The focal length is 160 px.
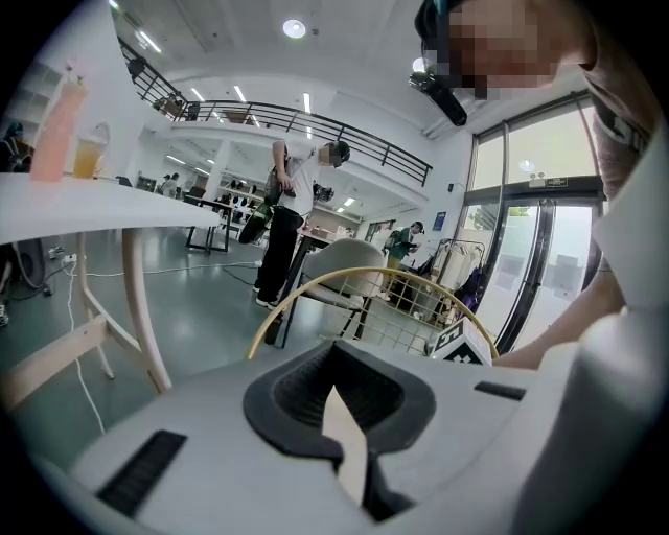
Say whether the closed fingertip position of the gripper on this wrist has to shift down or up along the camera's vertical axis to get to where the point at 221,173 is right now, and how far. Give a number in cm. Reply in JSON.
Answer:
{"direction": "up", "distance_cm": 219.3}

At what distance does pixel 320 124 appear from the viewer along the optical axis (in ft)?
10.041

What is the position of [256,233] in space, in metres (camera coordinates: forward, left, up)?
(1.207, 0.622, 0.262)

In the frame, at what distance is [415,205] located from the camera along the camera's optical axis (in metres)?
3.710

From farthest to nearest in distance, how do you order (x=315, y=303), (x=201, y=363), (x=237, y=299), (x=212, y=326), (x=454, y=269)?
(x=454, y=269) → (x=315, y=303) → (x=237, y=299) → (x=212, y=326) → (x=201, y=363)

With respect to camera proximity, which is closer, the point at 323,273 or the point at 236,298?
the point at 323,273

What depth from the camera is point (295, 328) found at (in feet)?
3.908

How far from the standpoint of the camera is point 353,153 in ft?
10.964

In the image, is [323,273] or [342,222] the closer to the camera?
[323,273]

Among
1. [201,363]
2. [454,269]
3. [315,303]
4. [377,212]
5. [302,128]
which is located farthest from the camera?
[377,212]

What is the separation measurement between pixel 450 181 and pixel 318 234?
3.579m

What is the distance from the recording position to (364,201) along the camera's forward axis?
4881 millimetres

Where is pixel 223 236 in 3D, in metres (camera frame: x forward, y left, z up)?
(3.177, 2.519, 0.661)

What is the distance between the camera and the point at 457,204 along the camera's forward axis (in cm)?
265.1

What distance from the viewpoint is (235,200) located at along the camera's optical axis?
360.6cm

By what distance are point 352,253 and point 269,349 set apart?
776 mm

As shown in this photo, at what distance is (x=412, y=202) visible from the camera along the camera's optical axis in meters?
3.605

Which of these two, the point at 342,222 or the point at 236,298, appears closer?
the point at 236,298

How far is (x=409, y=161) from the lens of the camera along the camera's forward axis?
137.74 inches

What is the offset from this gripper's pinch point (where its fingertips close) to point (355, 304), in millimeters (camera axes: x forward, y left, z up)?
(826, -137, -188)

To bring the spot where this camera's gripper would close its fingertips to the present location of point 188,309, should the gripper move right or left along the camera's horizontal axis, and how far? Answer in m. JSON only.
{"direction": "left", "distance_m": 1.028}

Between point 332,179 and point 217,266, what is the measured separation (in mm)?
3881

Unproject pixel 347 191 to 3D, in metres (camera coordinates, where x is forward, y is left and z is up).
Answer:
(4.795, -0.498, 2.388)

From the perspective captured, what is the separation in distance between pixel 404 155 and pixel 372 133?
3.316 ft

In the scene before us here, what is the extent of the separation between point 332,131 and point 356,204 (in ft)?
7.794

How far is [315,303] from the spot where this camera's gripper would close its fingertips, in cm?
171.6

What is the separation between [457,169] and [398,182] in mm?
1422
